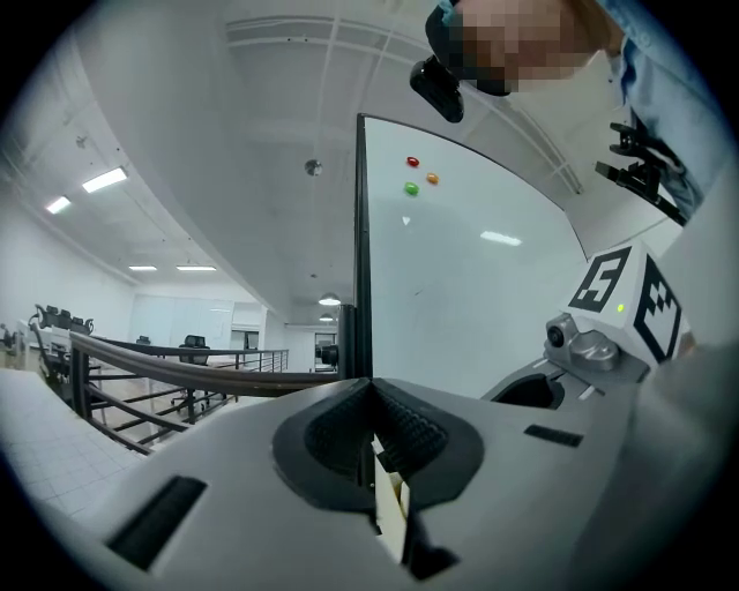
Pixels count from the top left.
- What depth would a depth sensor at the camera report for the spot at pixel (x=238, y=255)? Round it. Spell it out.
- seven feet
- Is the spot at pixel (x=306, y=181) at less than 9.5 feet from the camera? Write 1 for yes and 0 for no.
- 1
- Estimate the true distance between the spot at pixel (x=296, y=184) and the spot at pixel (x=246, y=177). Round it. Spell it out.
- two feet
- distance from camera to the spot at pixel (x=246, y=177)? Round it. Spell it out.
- five feet
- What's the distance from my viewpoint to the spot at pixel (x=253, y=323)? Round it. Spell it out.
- twelve feet
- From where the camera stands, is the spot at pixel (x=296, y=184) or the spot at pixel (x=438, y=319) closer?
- the spot at pixel (x=438, y=319)
